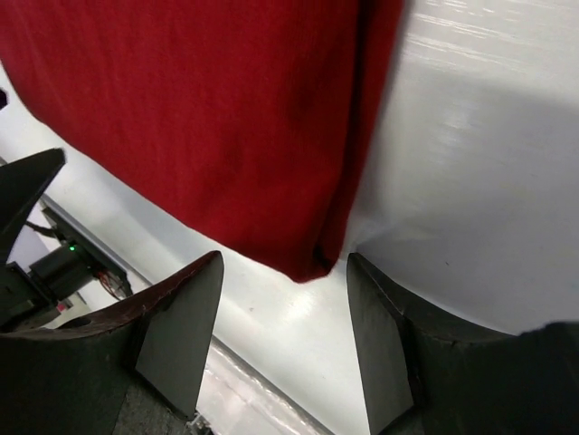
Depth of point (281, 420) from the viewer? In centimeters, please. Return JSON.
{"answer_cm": 34.6}
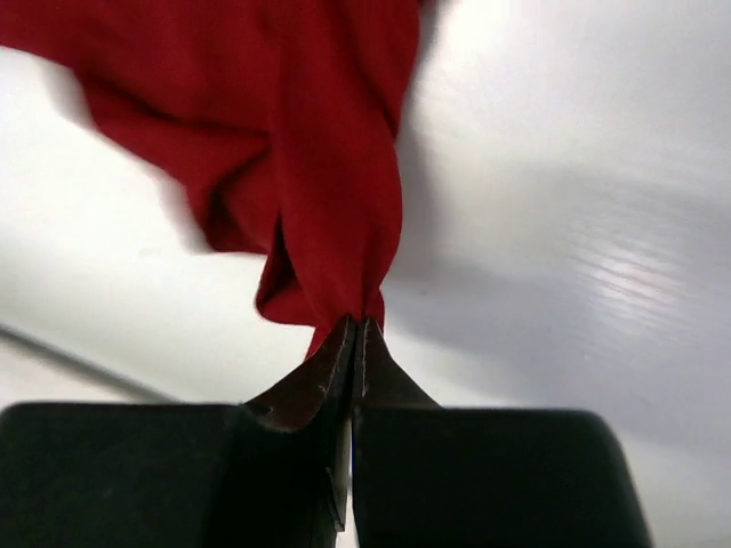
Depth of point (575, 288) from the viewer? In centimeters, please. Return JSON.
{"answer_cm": 16.8}
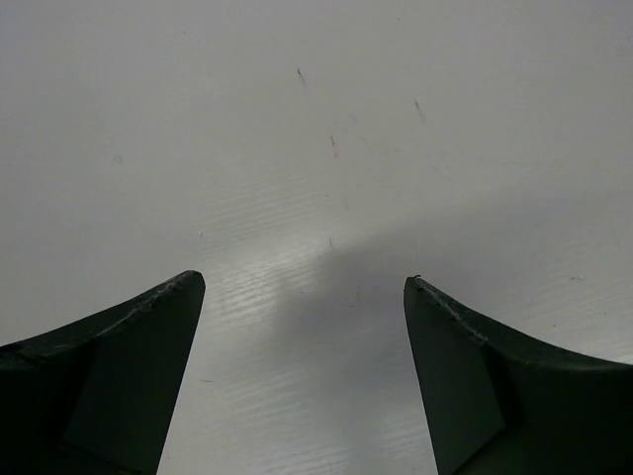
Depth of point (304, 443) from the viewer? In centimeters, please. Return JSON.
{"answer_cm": 25.4}
